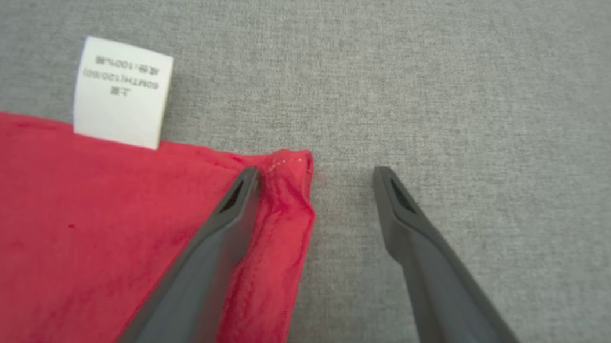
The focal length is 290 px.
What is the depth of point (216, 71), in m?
0.115
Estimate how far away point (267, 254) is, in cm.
9.0
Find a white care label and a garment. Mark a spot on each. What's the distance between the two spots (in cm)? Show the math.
White care label: at (123, 79), depth ≈ 9.3 cm
Garment: at (71, 211), depth ≈ 9.0 cm
Difference in the image plane ≈ 4.6 cm
Depth difference = 9.3 - 9.0 = 0.3 cm
Total distance = √(difference in the image plane² + depth difference²) = √(4.6² + 0.3²) = 4.6 cm
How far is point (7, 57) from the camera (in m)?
0.109
